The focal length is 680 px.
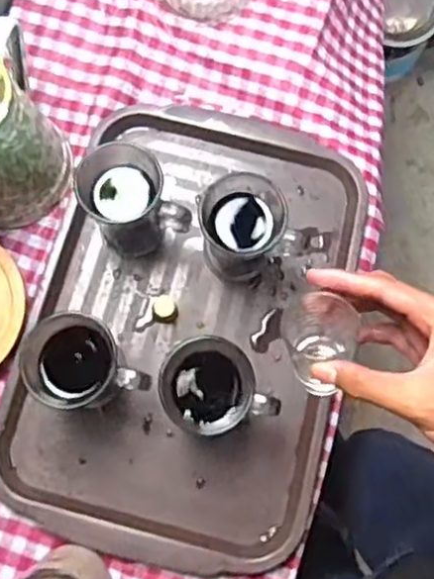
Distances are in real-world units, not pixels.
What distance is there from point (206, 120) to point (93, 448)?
355mm

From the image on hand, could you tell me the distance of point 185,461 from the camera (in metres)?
0.694

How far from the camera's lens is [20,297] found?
69.1 cm

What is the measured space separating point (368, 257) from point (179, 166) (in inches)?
8.98

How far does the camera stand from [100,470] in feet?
2.273

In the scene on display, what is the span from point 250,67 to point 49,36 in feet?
0.774

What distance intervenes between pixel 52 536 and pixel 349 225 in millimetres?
420

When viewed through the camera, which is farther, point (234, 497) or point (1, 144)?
point (234, 497)

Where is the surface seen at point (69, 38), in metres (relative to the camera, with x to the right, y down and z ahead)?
(-0.170, -0.290, 0.750)

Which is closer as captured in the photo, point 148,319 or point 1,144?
point 1,144

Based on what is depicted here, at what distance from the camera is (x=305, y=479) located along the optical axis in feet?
2.279

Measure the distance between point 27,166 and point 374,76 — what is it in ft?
1.430

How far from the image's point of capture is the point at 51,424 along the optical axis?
697mm

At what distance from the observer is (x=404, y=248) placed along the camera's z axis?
1.523 meters

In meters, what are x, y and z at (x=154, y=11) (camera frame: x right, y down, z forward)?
(-0.072, -0.320, 0.742)

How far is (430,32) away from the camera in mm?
1371

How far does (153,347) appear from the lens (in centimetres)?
71.7

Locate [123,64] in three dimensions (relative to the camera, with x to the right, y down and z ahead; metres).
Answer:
(-0.107, -0.257, 0.746)

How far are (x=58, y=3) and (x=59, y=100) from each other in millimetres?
116

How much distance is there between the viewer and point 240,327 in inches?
28.36
